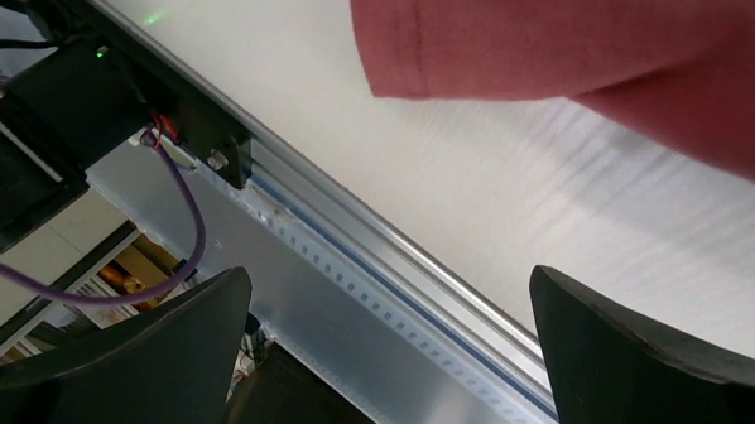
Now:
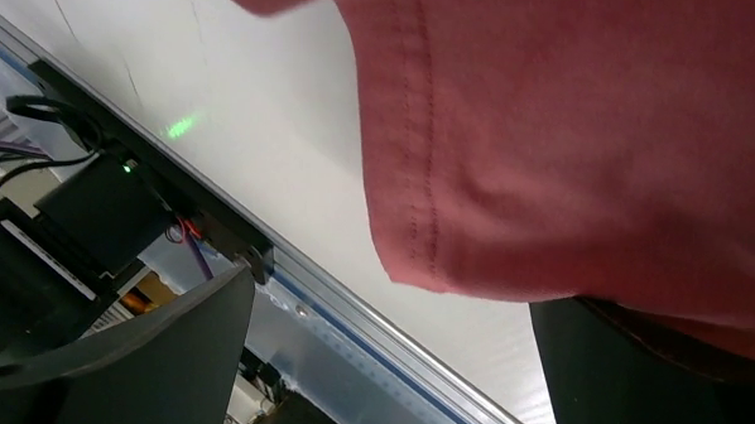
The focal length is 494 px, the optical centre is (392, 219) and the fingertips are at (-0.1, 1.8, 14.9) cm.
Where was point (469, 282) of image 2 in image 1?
[454, 78]
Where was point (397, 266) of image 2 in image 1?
[380, 72]
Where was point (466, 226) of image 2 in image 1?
[449, 1]
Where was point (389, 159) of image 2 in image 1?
out of view
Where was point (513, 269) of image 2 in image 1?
[500, 49]
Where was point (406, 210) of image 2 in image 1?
out of view
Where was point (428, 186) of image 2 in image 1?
out of view
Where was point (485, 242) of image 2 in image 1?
[469, 19]
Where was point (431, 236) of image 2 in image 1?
[414, 23]
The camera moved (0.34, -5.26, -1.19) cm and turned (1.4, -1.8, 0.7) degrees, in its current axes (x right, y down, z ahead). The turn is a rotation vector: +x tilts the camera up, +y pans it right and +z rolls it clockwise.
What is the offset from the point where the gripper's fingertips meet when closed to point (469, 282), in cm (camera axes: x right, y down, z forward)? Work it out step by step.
Match in image 1: (454, 78)
Lens distortion: small
Without the rotation = (454, 78) rotated by (-1.4, 1.8, -0.7) degrees = (468, 90)
Disparity in y = 90 - 282 = -192 px
Pixels from centre = 90 - 219 = -129 px
Depth = (focal length * move down - pixels from centre * move ahead) / disparity = (494 * (-5.26) - (-129) * (-1.19)) / (-192) = (-2598.44 - 153.51) / (-192) = -2751.95 / (-192) = 14.3 cm
Right of the camera = (x - centre x) * depth / focal length = (469 - 392) * 14.3 / 494 = 2.2 cm
Down from the camera = (y - centre y) * depth / focal length = (282 - 219) * 14.3 / 494 = 1.8 cm
From the fingertips = (right, down, depth) - fingertips = (2.2, 1.8, 14.3) - (-0.1, 1.8, 14.9) = (2.3, 0.0, -0.6) cm
Between the fingers? maybe
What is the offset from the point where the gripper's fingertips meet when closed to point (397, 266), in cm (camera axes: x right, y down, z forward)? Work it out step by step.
Match in image 1: (380, 72)
Lens distortion: small
Without the rotation = (380, 72) rotated by (-1.4, 1.8, -0.7) degrees = (394, 85)
Disparity in y = 85 - 266 = -181 px
Pixels from centre = 85 - 219 = -134 px
Depth = (focal length * move down - pixels from centre * move ahead) / disparity = (494 * (-5.26) - (-134) * (-1.19)) / (-181) = (-2598.44 - 159.46) / (-181) = -2757.9 / (-181) = 15.2 cm
Right of the camera = (x - centre x) * depth / focal length = (397 - 392) * 15.2 / 494 = 0.2 cm
Down from the camera = (y - centre y) * depth / focal length = (266 - 219) * 15.2 / 494 = 1.4 cm
From the fingertips = (right, down, depth) - fingertips = (0.2, 1.4, 15.2) - (-0.1, 1.8, 14.9) = (0.3, -0.4, 0.3) cm
Between the fingers? yes
